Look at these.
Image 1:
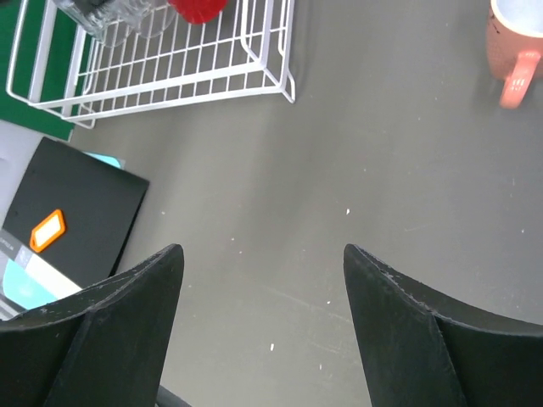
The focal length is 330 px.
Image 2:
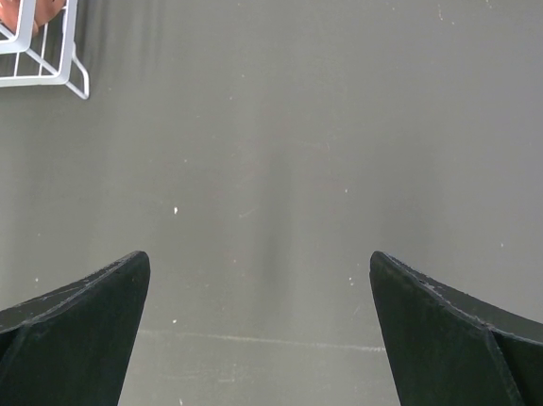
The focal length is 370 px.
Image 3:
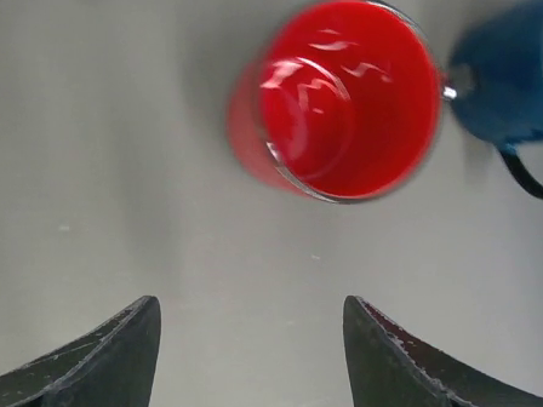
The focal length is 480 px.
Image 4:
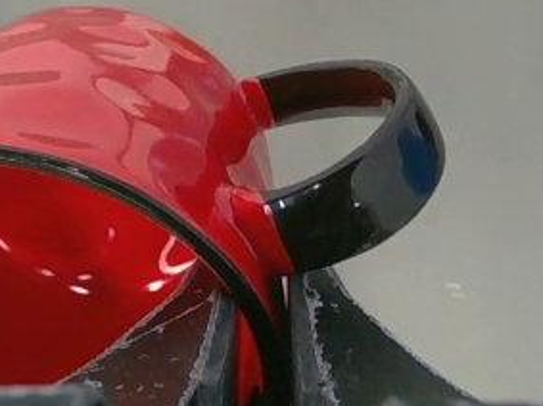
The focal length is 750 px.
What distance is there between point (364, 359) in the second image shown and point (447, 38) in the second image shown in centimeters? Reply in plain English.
Somewhere around 32.9 centimetres.

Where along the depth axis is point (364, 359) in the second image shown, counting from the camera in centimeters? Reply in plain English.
32.5 centimetres or so.

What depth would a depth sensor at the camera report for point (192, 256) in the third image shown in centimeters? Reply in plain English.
That's 27.6 centimetres.

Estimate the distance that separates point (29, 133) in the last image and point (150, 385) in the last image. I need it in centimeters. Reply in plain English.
I'd say 4.1 centimetres.

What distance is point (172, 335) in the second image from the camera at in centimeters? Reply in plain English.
Close to 34.3 centimetres.

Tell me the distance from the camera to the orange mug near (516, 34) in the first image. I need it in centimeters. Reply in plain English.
That's 25.1 centimetres.

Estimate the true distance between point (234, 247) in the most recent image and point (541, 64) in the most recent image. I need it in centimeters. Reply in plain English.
Looks like 31.7 centimetres.

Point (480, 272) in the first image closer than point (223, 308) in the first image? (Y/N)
Y

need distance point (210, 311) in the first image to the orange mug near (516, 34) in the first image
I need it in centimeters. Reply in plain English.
Around 42.5 centimetres, point to point.

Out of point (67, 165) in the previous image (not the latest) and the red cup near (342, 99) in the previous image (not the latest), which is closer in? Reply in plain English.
Point (67, 165) in the previous image (not the latest), I think.

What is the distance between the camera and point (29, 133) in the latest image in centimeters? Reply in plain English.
Roughly 10.0 centimetres from the viewpoint.

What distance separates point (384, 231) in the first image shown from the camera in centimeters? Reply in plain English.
Depth: 36.4 centimetres.

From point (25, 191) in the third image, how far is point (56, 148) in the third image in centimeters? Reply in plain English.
Roughly 2.8 centimetres.

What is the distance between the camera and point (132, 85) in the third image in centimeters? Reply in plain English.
Maybe 26.2 centimetres.

